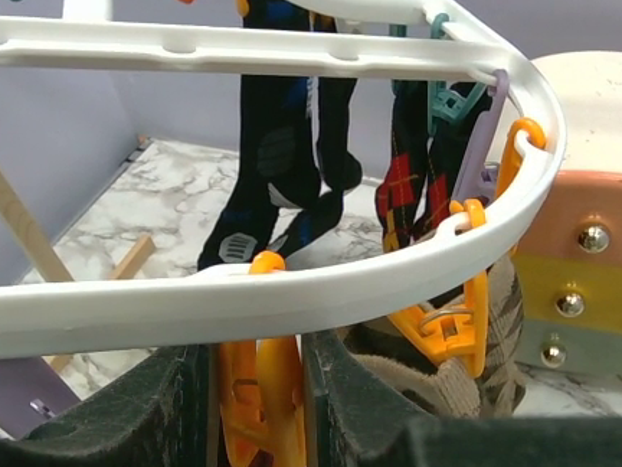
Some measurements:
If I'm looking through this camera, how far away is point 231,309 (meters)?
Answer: It's roughly 0.105 meters from the lens.
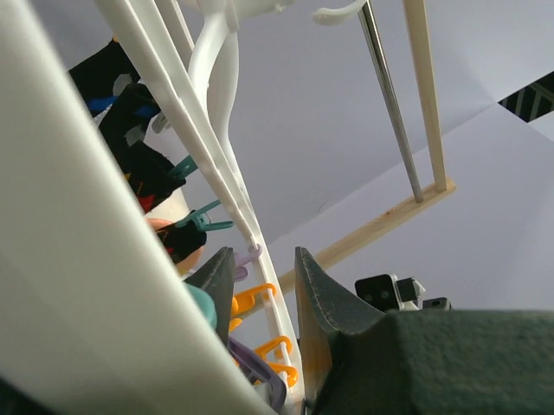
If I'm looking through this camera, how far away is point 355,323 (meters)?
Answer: It's roughly 0.068 meters from the lens.
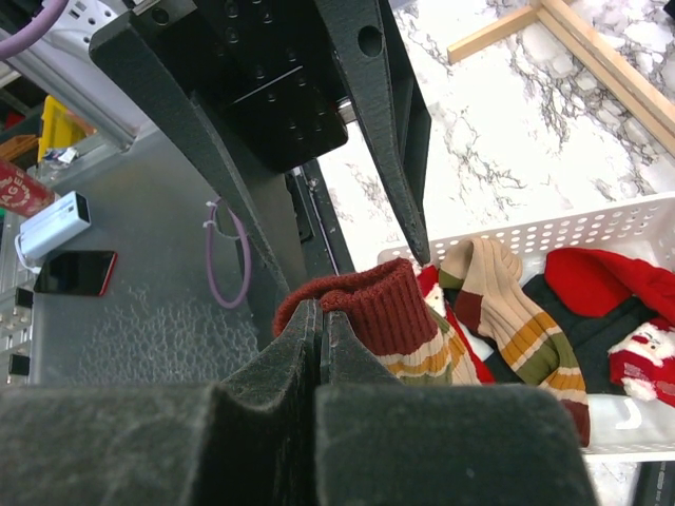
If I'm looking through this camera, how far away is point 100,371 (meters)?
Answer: It's roughly 0.585 meters from the lens.
